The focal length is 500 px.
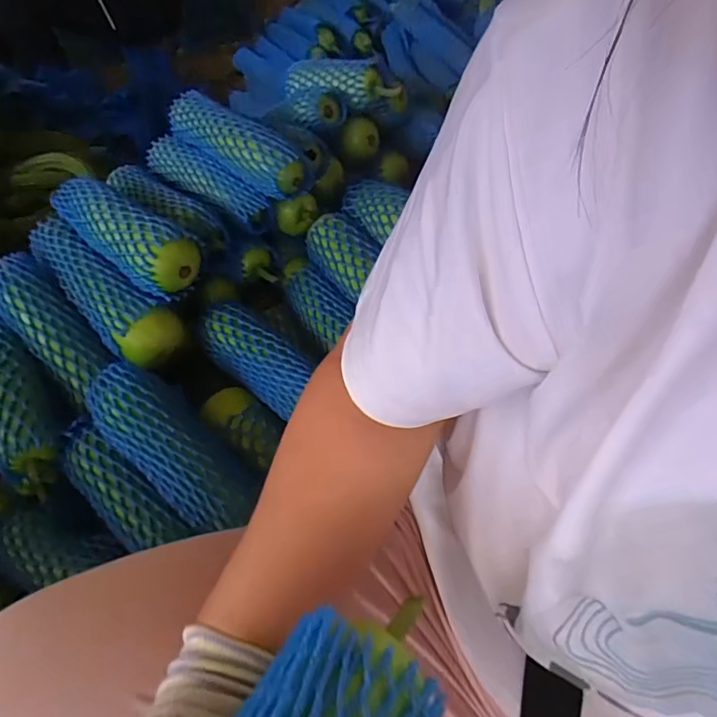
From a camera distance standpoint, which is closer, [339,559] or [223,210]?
[339,559]

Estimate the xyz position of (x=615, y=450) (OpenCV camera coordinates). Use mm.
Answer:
(87, 31, 170)

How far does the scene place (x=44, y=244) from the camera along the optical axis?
59.6cm

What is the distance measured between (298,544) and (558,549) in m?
0.127

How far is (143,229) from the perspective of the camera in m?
0.533

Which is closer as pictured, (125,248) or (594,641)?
(594,641)

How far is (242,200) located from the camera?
619mm

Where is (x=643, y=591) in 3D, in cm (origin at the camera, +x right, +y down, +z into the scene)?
(10.5, 8.6, 18.5)

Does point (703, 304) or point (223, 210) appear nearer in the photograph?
point (703, 304)

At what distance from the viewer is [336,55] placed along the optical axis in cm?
109.3

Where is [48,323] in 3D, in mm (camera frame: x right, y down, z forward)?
(-337, -38, 546)

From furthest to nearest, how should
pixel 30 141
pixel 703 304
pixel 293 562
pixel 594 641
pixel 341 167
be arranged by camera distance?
pixel 30 141
pixel 341 167
pixel 293 562
pixel 594 641
pixel 703 304

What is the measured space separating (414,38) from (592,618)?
1150mm

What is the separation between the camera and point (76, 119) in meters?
1.288

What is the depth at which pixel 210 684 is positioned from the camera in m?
0.227

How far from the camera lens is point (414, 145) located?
2.576 feet

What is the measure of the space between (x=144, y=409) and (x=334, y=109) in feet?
1.566

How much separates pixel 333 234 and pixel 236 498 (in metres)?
0.328

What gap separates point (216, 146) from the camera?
0.625 metres

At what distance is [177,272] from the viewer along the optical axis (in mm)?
550

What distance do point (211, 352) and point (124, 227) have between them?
162 mm

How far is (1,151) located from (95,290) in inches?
34.00

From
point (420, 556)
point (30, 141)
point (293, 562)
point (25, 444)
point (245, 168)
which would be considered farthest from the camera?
point (30, 141)
